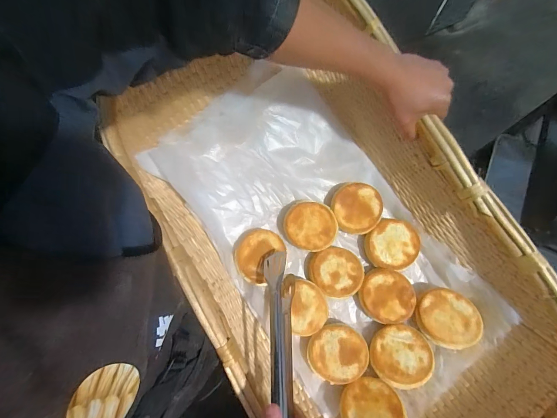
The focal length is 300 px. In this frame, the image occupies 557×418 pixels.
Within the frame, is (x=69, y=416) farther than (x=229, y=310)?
No

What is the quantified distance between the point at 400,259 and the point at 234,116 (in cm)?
43.1

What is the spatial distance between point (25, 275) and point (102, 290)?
5.8 cm

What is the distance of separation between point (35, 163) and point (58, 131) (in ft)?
0.084

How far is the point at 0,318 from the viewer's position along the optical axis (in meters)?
0.167

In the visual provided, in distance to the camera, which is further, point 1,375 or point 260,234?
point 260,234

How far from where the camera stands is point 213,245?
55.2 cm

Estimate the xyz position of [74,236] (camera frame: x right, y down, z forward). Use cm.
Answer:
(-13.6, 1.9, 19.6)

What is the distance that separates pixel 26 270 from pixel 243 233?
0.443m

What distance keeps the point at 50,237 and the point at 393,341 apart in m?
0.543

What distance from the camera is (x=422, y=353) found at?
0.518m

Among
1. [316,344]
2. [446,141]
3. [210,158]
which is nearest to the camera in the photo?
[446,141]

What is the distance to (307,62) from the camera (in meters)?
0.407

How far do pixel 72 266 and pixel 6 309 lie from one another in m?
0.040

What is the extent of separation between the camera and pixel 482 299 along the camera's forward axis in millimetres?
539

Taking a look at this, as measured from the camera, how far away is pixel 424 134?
484mm

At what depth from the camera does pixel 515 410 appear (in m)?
0.440

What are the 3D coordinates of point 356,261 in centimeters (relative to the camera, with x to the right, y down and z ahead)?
(15.2, 10.2, 58.4)

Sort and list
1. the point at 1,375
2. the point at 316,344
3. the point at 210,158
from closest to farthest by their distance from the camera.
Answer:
the point at 1,375 → the point at 316,344 → the point at 210,158

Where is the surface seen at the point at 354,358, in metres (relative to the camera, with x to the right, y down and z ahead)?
(0.134, 0.264, 0.528)

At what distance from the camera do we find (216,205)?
1.972 ft

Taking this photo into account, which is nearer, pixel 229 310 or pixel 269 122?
pixel 229 310

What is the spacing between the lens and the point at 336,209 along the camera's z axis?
23.68 inches
